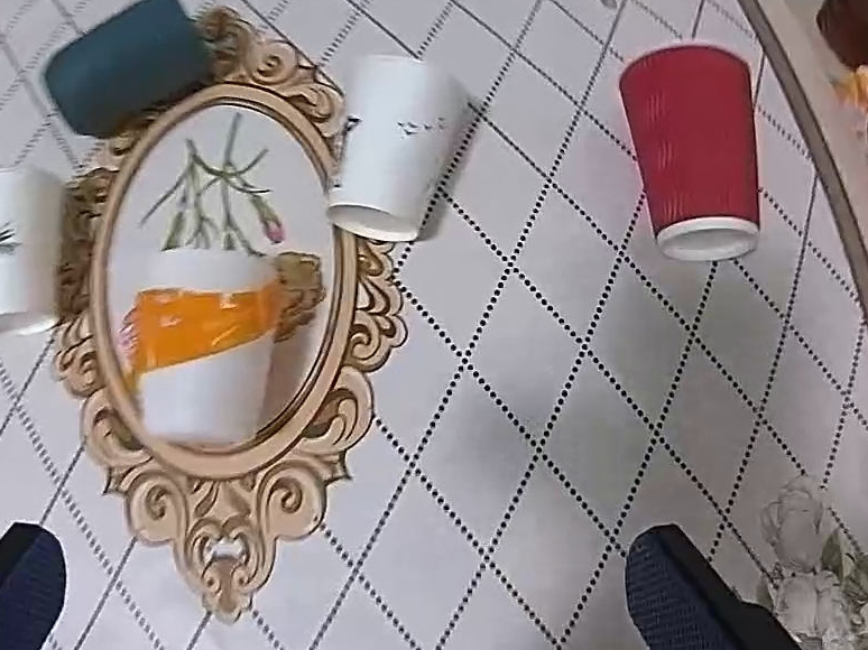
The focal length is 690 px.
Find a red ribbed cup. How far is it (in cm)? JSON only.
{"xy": [689, 150], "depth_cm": 33.6}
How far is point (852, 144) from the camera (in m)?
0.38
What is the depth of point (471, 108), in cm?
43.1
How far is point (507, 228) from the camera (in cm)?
40.1
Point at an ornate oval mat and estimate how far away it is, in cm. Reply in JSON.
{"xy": [227, 554], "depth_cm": 35.7}
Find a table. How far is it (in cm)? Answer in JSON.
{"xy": [451, 464], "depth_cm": 36.0}
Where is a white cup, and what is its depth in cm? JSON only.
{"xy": [395, 150], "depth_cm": 36.0}
